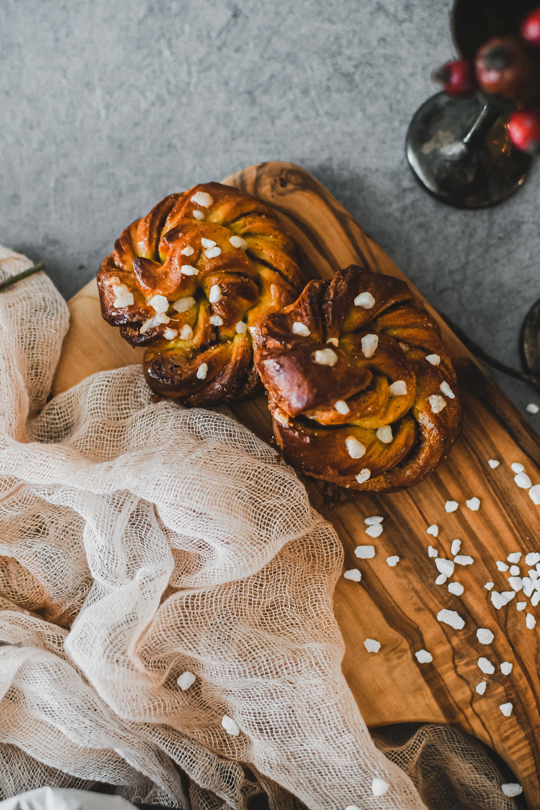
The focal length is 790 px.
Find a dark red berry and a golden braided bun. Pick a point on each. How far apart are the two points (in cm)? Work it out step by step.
Dark red berry: pixel (504, 68), depth ≈ 26.8 cm
Golden braided bun: pixel (359, 383), depth ≈ 31.2 cm
Offset across the image ≈ 11.4 cm
Depth offset = 31.2 − 26.8 = 4.4 cm
Straight-line distance = √(offset across the image² + depth offset²) = √(11.4² + 4.4²) = 12.2 cm
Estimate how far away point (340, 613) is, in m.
0.364
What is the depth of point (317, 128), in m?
0.422
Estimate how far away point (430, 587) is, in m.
0.363
